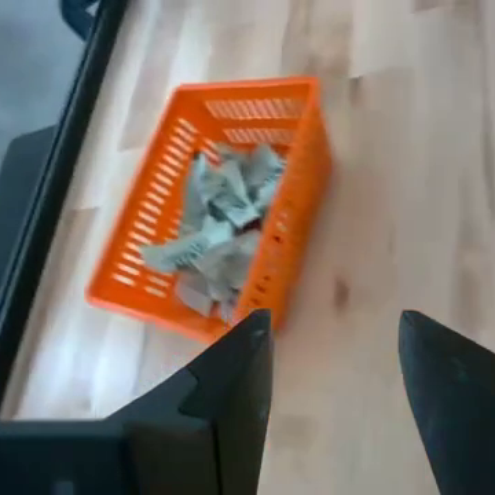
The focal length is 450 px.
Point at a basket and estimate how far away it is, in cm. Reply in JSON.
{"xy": [239, 114], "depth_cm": 29.1}
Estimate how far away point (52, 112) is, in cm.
219.5
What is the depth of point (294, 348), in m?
0.252
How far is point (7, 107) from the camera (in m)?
2.431
